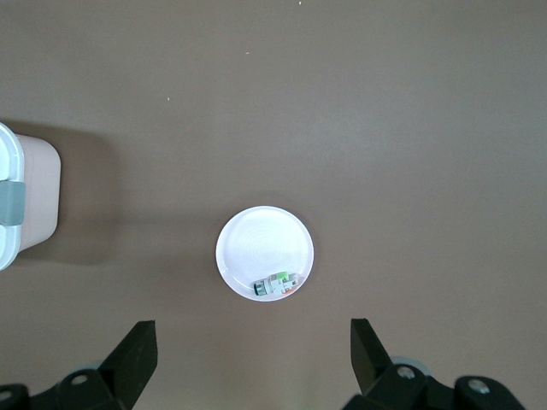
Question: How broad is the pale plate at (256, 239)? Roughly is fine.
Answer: approximately 19 cm

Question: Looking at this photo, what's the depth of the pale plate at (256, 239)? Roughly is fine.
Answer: approximately 64 cm

